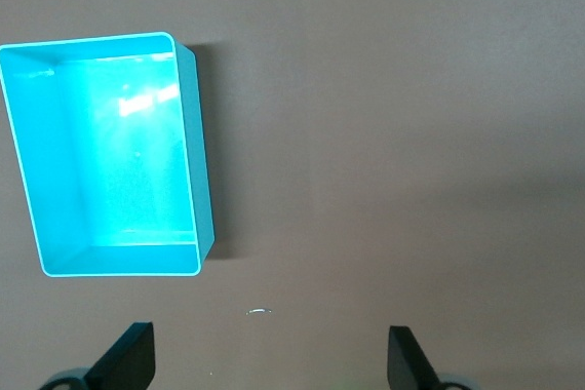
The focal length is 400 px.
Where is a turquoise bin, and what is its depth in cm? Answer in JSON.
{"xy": [103, 109], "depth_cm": 61.4}
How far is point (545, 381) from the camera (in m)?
0.655
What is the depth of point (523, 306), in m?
0.628
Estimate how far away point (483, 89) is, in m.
0.558
